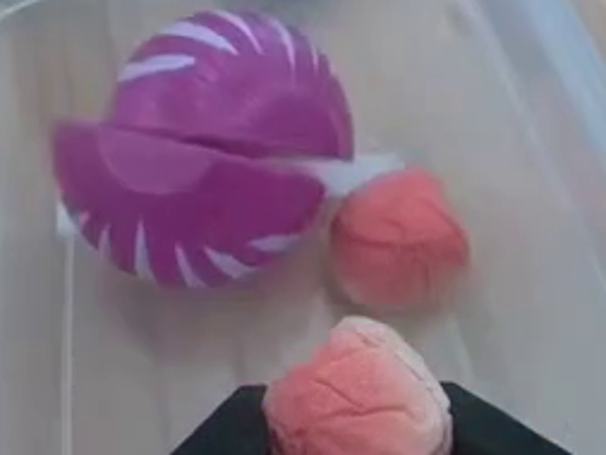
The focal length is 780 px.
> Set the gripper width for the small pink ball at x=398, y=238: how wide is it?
1.1 inches
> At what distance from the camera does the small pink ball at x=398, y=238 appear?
6.0 inches
